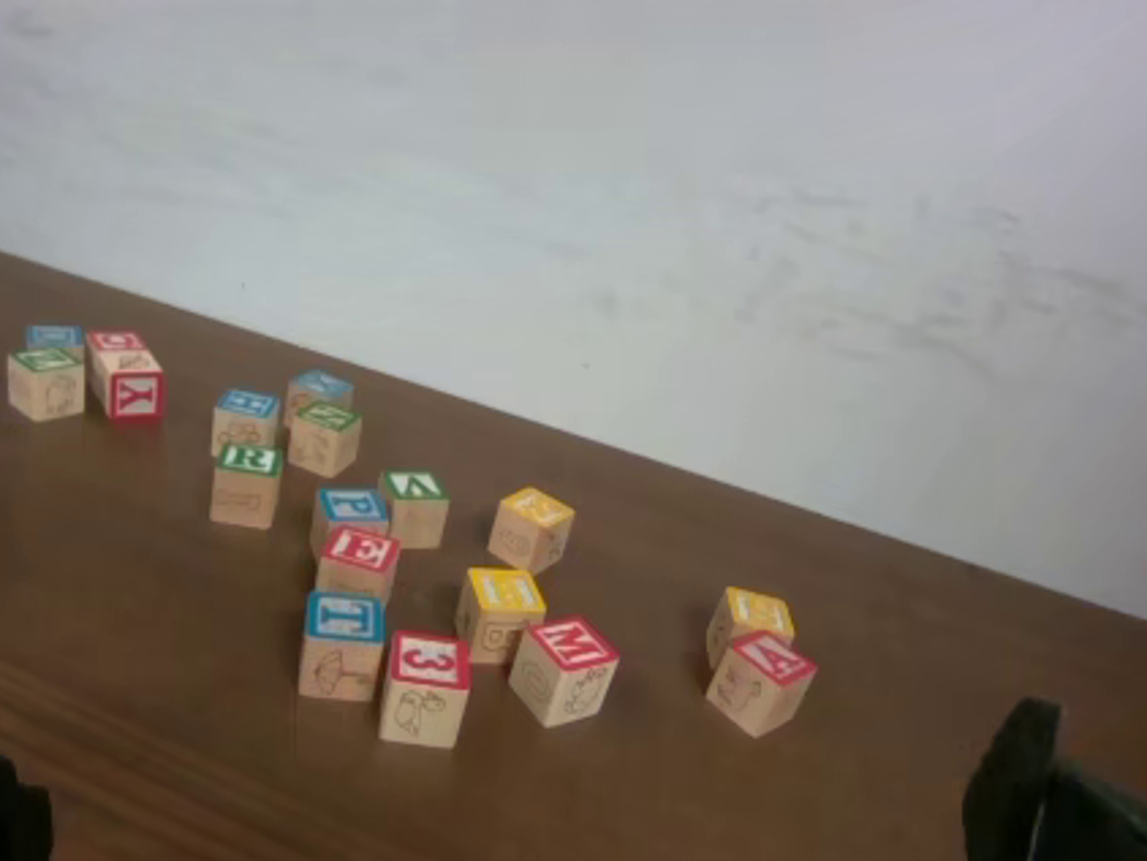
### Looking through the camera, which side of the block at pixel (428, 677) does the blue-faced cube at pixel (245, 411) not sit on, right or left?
Right.

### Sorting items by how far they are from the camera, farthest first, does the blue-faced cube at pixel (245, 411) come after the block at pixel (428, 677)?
No.

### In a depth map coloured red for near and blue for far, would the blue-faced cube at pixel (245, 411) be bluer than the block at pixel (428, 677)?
Yes.

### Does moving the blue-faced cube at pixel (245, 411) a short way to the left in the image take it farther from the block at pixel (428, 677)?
Yes.

